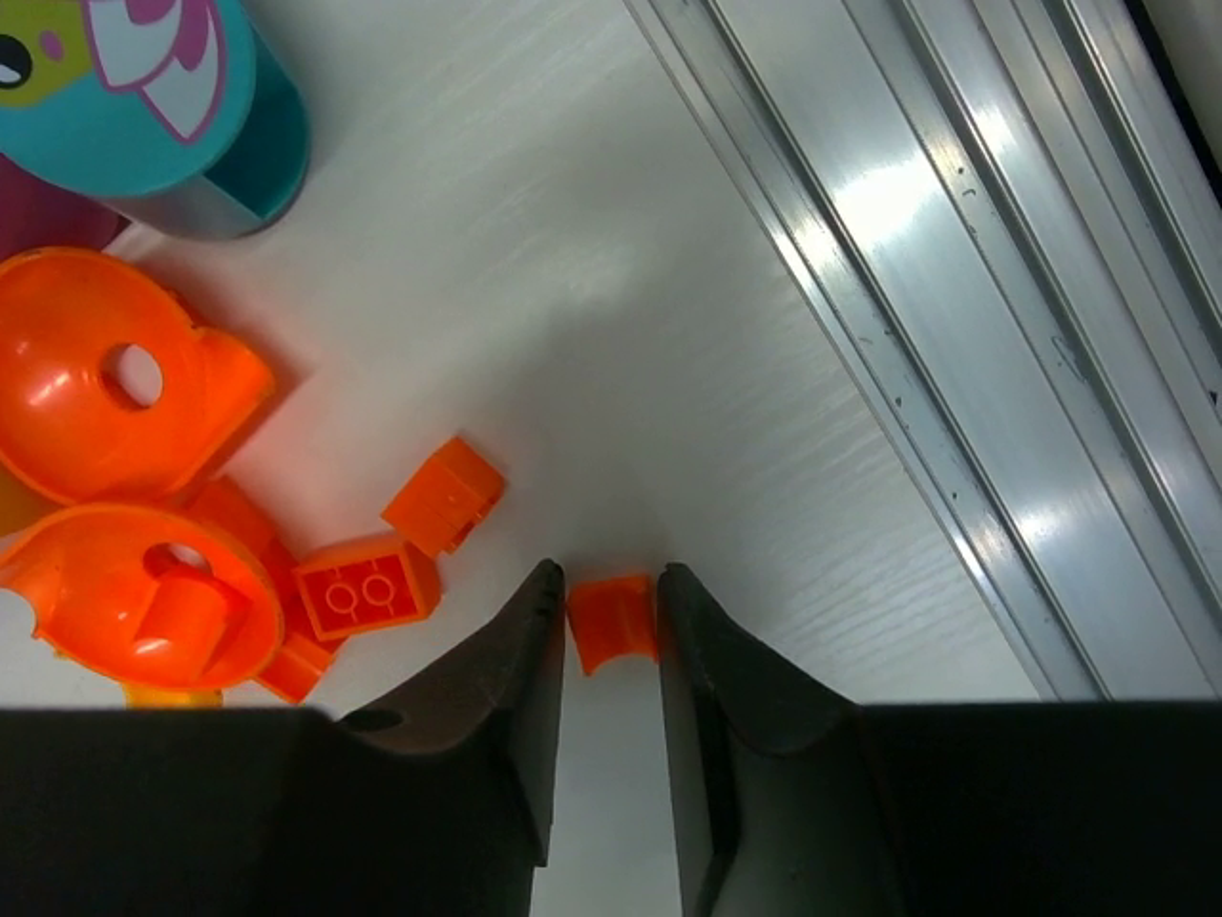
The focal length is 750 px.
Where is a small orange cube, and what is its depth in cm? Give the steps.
Position in the image: (447, 497)
Edges: (408, 541), (483, 459)
Size in the image = √((483 - 408)² + (541 - 459)²) = 111 px
Physical size ≈ 2.1 cm
Depth = focal length × physical size / size in the image = 750 × 2.1 / 111 = 14.2 cm
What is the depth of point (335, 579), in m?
0.146
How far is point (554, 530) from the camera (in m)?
0.149
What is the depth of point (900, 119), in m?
0.142
